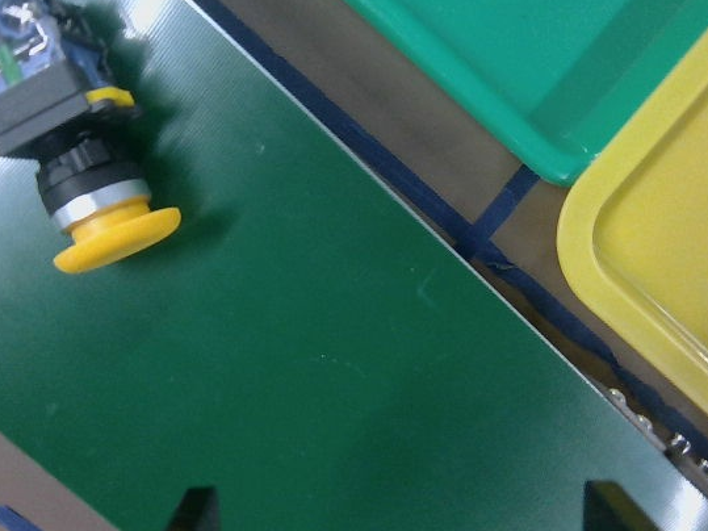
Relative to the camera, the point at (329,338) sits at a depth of 206 mm.
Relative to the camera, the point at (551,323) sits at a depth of 280 mm.
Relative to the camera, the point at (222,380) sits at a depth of 207 mm.
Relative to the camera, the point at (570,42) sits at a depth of 263 mm.
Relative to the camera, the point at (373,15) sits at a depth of 237 mm.
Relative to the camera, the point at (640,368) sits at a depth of 284 mm.
